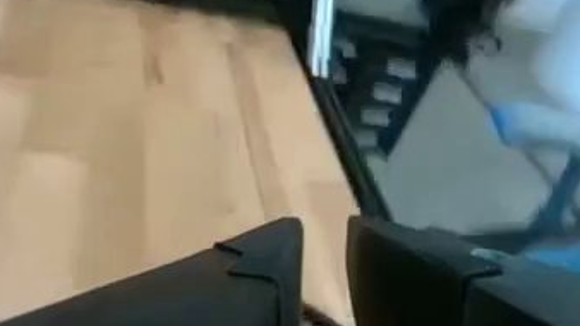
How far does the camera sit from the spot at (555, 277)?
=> 6.4 centimetres
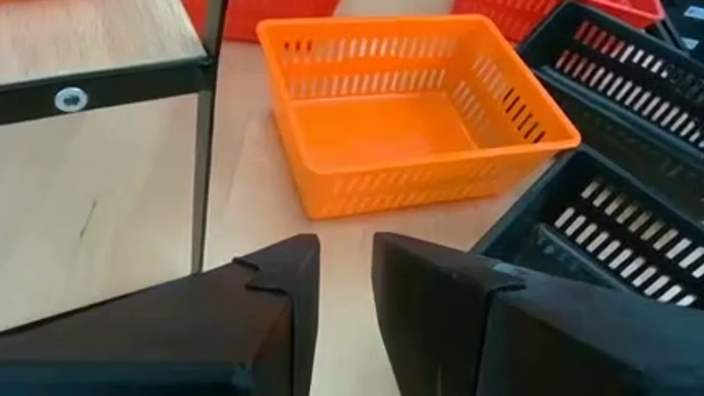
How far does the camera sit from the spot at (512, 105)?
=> 33.7 centimetres
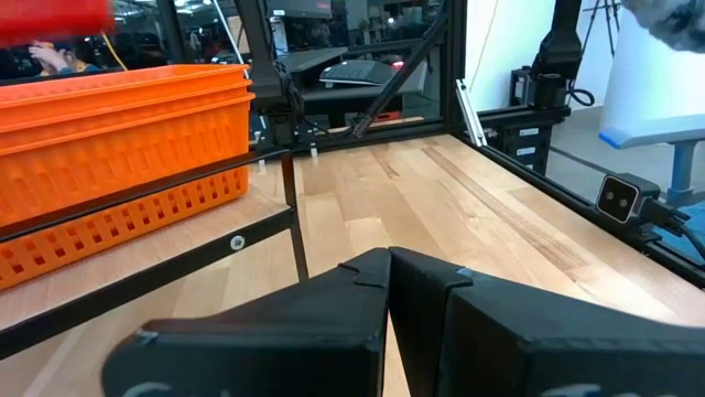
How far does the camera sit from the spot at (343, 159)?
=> 72.3 centimetres
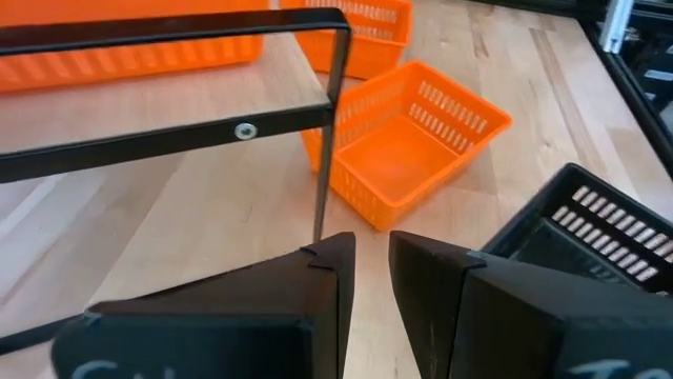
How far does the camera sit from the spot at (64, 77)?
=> 12.4 centimetres
